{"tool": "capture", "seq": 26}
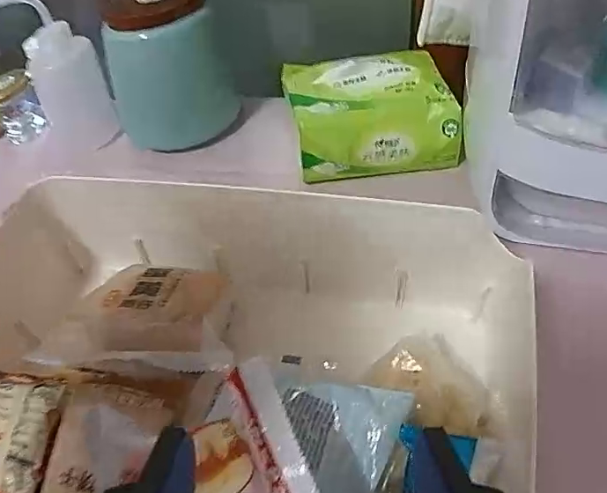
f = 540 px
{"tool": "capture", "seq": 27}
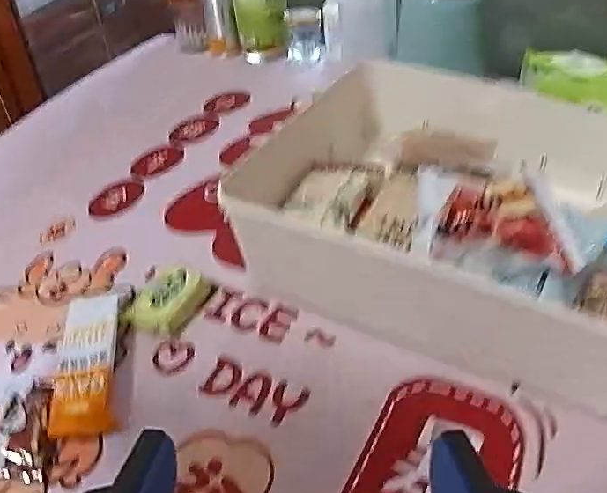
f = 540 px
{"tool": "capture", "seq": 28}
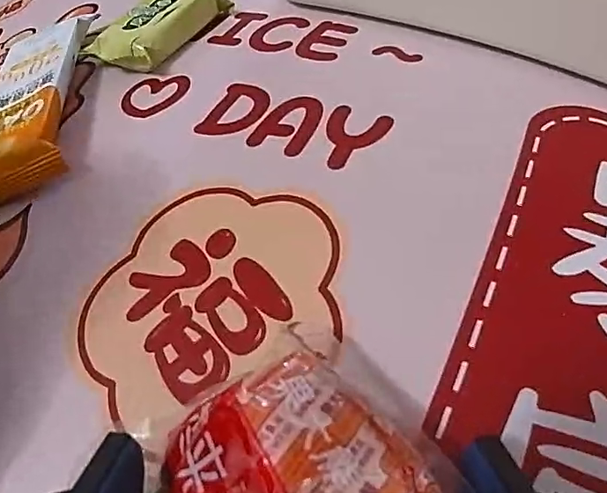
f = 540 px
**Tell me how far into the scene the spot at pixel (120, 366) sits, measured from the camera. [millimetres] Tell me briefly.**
It's 142 millimeters away.

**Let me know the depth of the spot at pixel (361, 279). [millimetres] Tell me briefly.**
Somewhere near 150 millimeters.

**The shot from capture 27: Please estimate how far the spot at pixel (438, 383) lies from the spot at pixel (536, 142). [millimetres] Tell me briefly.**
249 millimeters or so.

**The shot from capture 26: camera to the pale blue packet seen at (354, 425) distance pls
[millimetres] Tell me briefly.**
It's about 238 millimeters away.

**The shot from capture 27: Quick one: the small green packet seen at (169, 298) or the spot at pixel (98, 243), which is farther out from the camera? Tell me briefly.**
It's the spot at pixel (98, 243).

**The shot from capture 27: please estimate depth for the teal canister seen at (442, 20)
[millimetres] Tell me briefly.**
550 millimeters or so.

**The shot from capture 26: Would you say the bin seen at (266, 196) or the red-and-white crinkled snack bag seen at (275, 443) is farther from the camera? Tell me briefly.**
The bin is further away.

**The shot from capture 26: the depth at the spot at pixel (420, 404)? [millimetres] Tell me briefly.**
Close to 258 millimeters.

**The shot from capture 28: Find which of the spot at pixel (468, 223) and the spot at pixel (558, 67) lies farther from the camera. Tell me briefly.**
The spot at pixel (558, 67) is further.

